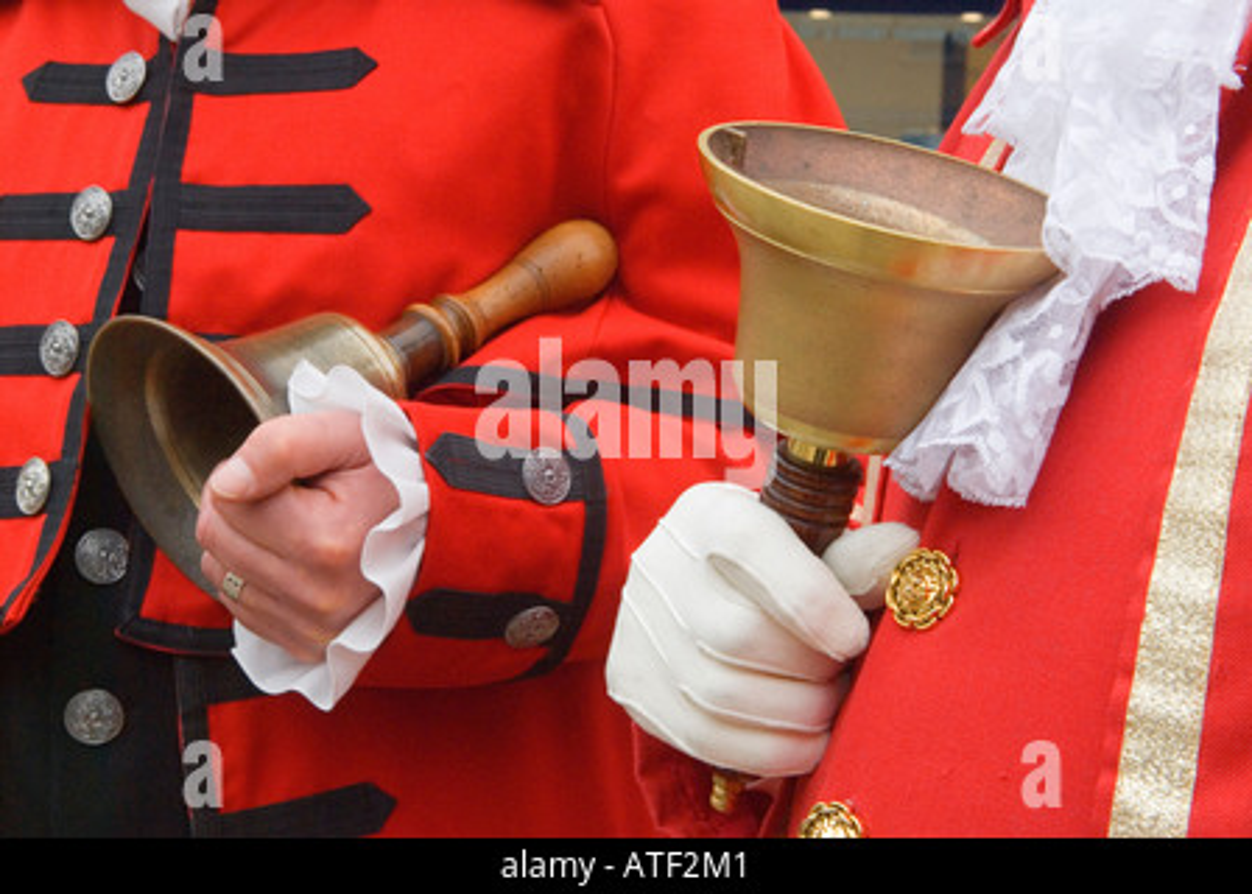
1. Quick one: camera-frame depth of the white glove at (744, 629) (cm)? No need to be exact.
about 81 cm
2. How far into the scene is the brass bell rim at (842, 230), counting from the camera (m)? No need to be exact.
about 0.72 m
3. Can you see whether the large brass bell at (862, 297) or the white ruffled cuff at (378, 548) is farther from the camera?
the white ruffled cuff
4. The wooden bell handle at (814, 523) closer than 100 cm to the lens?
yes
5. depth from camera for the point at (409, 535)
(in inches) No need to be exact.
about 38 in
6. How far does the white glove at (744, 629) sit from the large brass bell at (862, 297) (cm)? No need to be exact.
about 16 cm
